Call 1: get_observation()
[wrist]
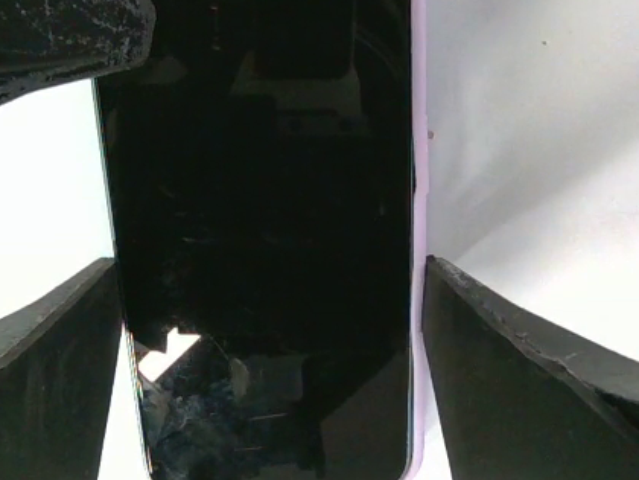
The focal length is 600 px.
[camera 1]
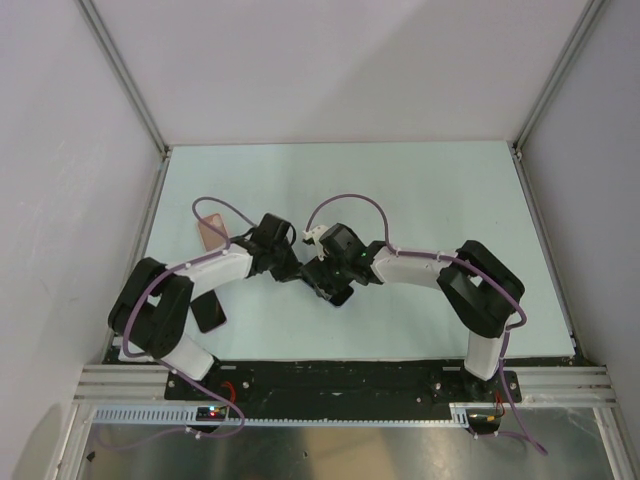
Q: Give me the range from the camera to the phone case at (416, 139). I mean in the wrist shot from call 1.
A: 142 millimetres
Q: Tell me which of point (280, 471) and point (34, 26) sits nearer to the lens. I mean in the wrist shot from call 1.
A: point (34, 26)
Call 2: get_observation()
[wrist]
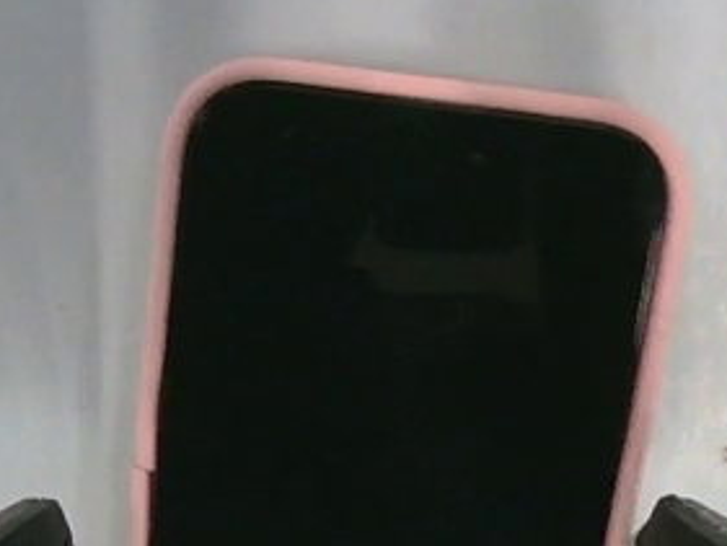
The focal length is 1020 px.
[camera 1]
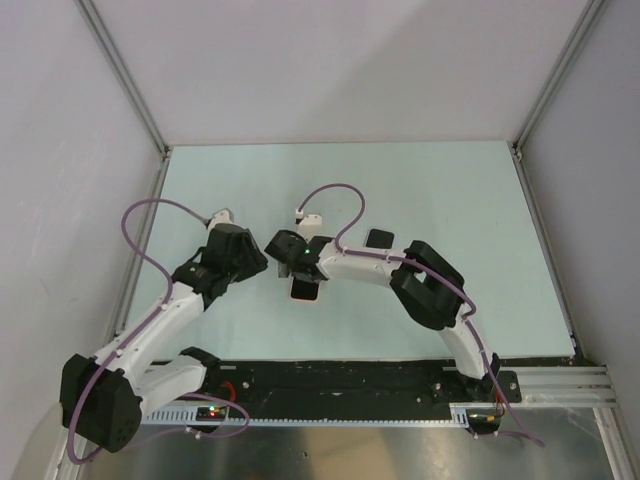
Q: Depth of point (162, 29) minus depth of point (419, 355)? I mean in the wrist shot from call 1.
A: -35 millimetres
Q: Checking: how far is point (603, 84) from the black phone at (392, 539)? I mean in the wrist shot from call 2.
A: 77 millimetres
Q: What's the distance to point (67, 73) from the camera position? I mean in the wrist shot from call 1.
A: 102 millimetres
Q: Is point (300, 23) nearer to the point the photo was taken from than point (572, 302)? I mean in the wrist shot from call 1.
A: yes
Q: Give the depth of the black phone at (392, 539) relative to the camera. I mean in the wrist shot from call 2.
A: 161 millimetres
